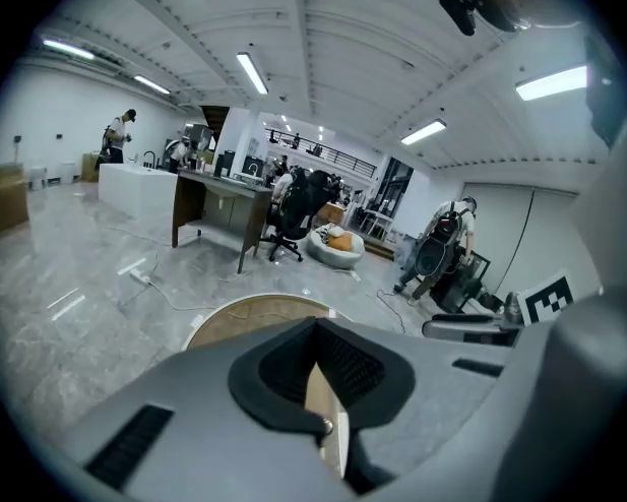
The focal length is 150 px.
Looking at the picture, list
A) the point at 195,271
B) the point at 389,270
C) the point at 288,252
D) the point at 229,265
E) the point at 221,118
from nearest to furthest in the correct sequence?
the point at 195,271, the point at 229,265, the point at 288,252, the point at 389,270, the point at 221,118

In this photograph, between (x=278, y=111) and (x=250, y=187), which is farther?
(x=278, y=111)

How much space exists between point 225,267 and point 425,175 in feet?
16.912

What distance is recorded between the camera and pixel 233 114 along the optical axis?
307.0cm

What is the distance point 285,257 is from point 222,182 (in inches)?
44.70

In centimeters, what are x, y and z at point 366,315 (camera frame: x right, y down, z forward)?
(50.4, 62.6, 137.5)

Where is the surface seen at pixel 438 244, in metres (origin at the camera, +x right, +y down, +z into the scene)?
(1.660, -0.067, 1.694)

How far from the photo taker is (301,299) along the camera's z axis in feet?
1.997

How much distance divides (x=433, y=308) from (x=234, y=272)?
2704 mm

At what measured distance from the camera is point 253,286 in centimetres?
121.8

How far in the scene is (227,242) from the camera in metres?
1.676

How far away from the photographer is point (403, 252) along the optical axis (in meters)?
3.441

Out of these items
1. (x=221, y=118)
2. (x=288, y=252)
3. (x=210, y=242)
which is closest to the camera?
(x=210, y=242)

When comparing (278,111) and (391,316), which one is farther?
(278,111)

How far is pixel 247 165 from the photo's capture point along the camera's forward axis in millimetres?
3635

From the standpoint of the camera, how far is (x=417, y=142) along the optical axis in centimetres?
259.8

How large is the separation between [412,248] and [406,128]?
8.644 ft

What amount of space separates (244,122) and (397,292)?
542.5 centimetres

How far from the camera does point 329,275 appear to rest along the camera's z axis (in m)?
1.869

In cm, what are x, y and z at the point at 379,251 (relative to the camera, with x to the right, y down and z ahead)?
(175.2, 2.5, 386.2)

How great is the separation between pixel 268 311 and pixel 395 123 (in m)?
3.794

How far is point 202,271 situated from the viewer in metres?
1.099

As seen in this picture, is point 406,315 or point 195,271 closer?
point 195,271
